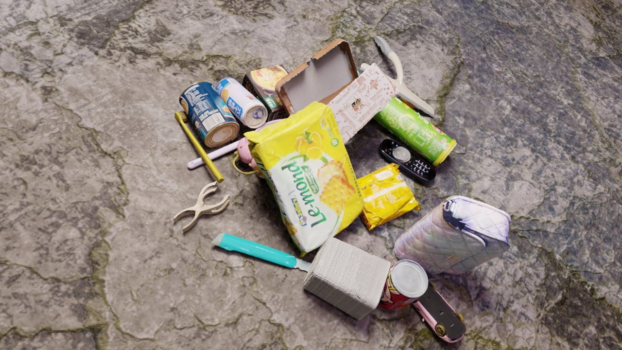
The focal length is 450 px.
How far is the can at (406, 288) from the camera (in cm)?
76.4
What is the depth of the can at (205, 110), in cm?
86.2
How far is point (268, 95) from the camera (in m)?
0.923
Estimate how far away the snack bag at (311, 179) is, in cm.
78.2
